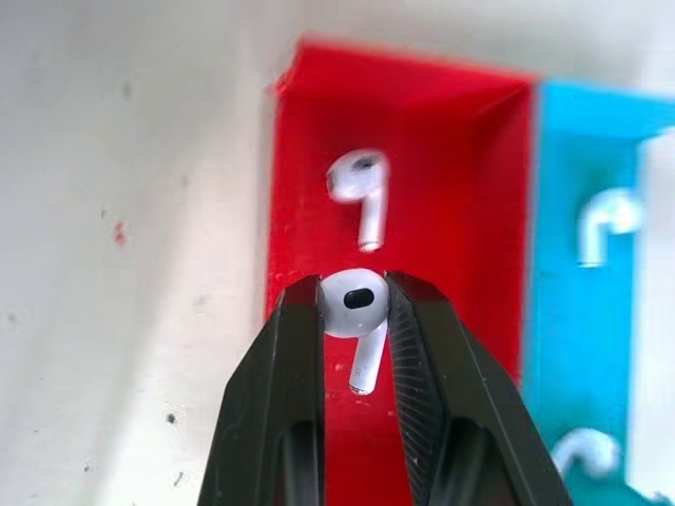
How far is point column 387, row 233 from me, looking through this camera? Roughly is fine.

Roughly 16 centimeters.

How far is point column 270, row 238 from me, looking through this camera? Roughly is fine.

Roughly 15 centimeters.

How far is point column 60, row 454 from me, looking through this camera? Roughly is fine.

Roughly 15 centimeters.

